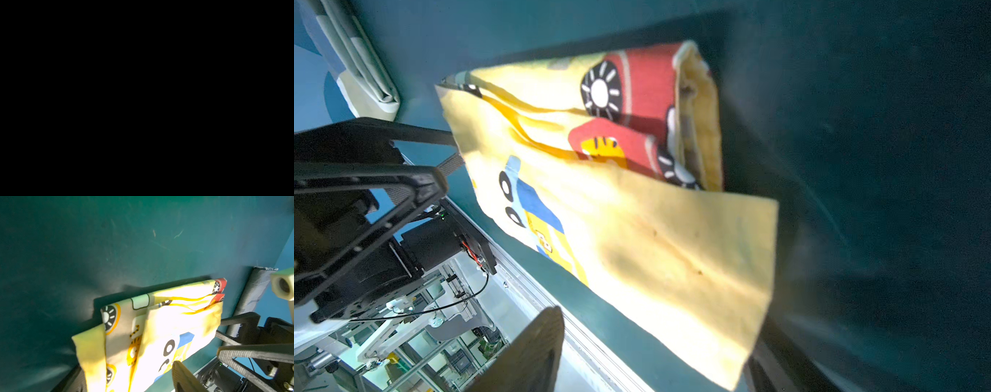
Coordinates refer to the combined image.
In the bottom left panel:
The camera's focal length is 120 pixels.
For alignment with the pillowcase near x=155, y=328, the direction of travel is right.
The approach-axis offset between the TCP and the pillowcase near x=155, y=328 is 1.9 centimeters.
